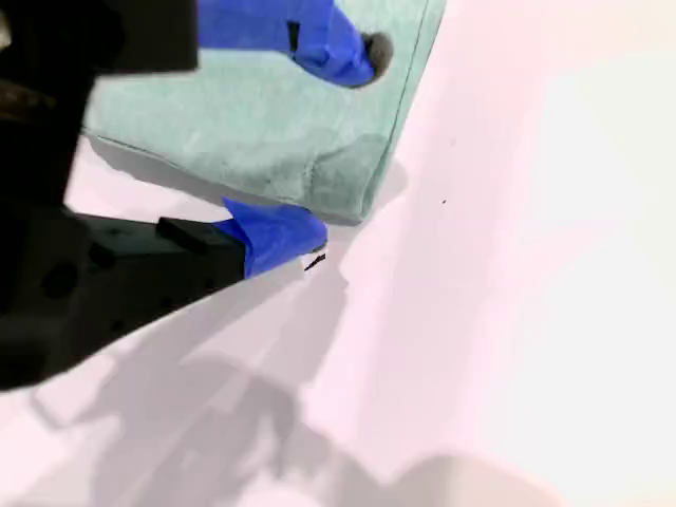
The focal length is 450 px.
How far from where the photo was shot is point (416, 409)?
4.74 inches

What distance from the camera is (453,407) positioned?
0.390 feet

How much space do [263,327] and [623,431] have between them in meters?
0.10

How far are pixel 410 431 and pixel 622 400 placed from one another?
0.05m

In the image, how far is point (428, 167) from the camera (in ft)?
0.46

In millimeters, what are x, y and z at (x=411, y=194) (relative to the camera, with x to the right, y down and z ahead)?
(15, -17, 137)

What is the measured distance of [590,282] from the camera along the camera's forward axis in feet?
0.40

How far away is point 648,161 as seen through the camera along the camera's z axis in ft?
0.42

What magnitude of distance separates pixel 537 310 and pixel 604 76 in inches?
3.08

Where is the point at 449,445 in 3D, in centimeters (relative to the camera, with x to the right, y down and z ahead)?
(2.2, 5.6, 11.7)

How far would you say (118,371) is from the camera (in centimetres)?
14.0

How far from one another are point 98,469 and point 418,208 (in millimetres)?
124

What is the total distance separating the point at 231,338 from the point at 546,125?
11.6 cm

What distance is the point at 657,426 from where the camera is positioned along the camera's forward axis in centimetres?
11.0

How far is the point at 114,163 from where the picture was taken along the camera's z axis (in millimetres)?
162

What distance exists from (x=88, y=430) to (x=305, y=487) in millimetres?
68

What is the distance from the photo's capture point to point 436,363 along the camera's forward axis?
123 millimetres

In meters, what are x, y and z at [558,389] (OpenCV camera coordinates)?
(0.049, 0.040, 0.115)
